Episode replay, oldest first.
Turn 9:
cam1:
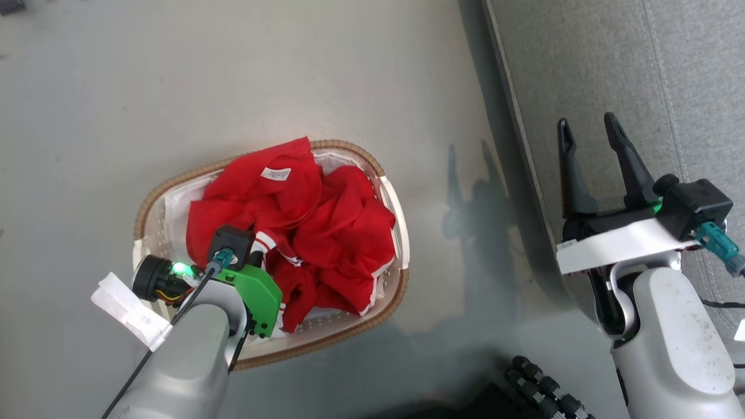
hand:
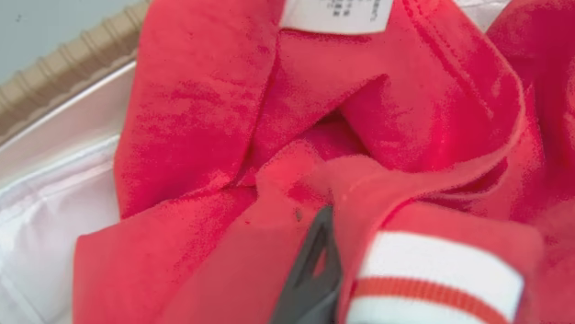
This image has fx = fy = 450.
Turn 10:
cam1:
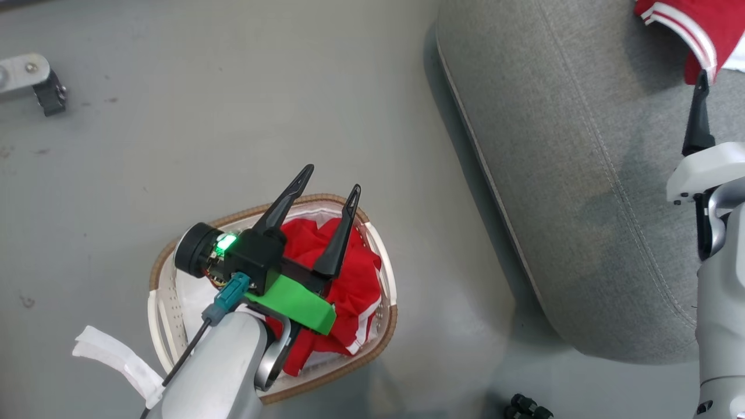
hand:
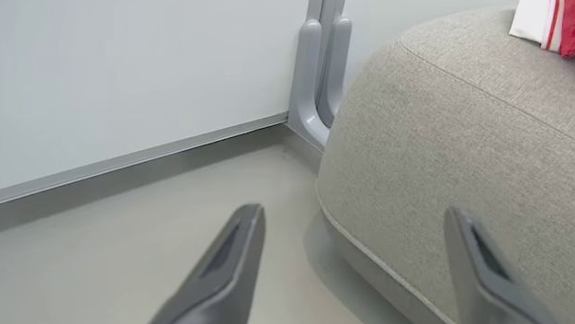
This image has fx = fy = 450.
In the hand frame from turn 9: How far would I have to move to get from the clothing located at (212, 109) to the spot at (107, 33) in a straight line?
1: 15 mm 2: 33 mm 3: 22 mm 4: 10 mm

2

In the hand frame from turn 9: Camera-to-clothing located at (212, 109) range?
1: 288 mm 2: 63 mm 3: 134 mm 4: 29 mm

3

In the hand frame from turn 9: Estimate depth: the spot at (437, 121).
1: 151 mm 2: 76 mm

1

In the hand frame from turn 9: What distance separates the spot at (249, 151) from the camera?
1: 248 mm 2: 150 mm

2

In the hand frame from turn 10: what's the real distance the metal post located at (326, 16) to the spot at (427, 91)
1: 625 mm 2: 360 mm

2

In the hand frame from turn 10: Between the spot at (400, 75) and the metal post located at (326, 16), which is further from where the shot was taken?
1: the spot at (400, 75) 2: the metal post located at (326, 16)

2

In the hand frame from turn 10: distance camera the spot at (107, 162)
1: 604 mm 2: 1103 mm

1

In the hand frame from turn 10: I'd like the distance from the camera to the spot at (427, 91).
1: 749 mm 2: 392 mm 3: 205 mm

2

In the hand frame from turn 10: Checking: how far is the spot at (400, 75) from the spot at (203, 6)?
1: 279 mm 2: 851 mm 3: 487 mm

1

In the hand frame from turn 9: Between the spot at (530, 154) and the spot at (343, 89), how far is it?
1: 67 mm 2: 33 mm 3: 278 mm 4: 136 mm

1

